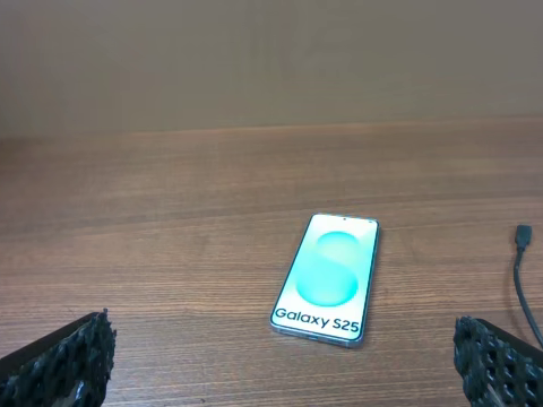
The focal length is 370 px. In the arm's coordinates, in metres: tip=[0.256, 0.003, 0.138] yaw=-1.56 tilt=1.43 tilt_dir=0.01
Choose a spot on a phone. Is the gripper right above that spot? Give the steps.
Phone: at (321, 303)
Spot straight below the gripper: below the picture
Error right in the picture ~ 0.017 m
Error up in the picture ~ 0.136 m
Picture right, in the arm's axes = (cos(yaw), sin(yaw)) = (cos(-1.56), sin(-1.56)) = (0.011, -1.000)
Picture up, in the arm's axes = (-sin(yaw), cos(yaw)) = (1.000, 0.011)
Move = error right * picture right + error up * picture up = 0.017 * (0.011, -1.000) + 0.136 * (1.000, 0.011) = (0.136, -0.016) m
Target = tip + move = (0.256, 0.003) + (0.136, -0.016) = (0.392, -0.013) m
Length of the move = sqrt(0.136**2 + (-0.016)**2) = 0.137 m
Lined up (within 0.02 m)? 0.137 >= 0.02, so no
